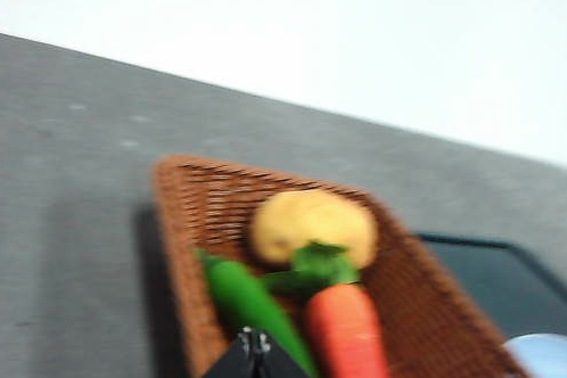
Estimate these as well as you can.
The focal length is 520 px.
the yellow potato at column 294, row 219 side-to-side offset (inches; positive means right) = 1.0
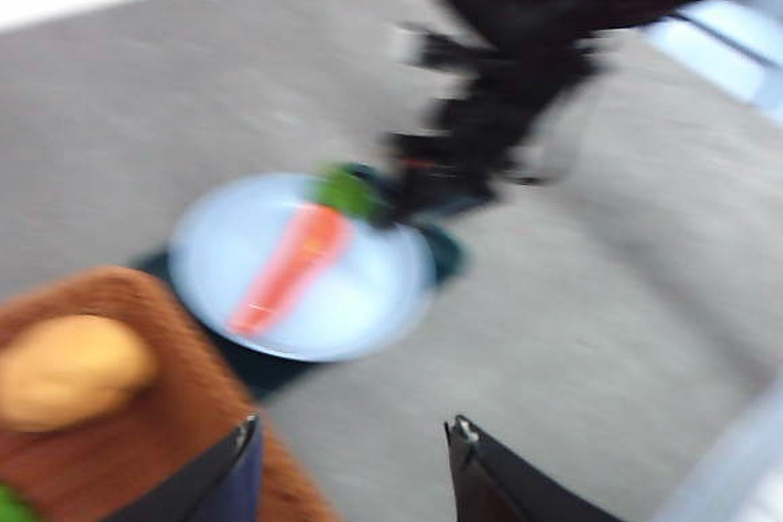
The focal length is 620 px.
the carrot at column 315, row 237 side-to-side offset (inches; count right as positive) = -1.4
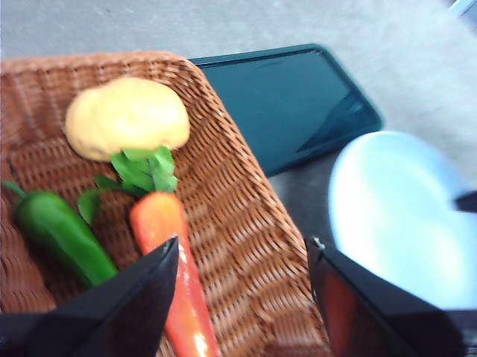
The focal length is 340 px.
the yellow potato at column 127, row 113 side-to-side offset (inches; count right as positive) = -3.4
